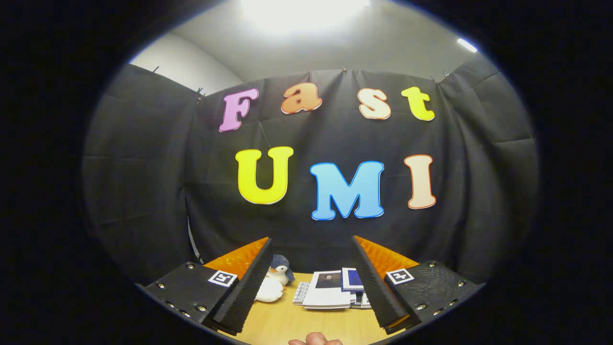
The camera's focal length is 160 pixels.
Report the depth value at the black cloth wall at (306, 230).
about 72.4 cm
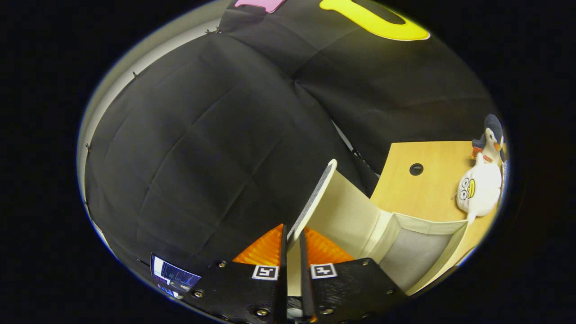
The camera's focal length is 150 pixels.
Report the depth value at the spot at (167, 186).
about 47.4 cm
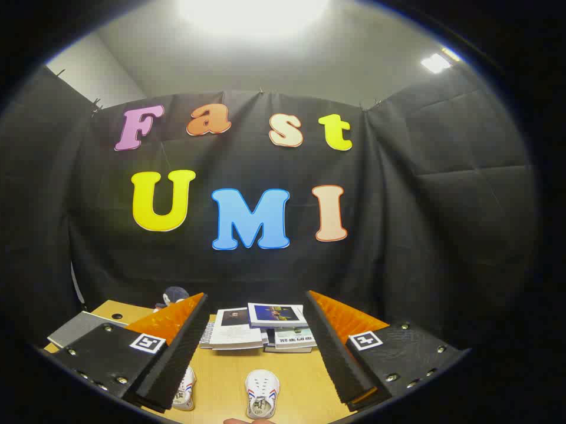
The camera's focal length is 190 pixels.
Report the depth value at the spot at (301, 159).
about 92.6 cm
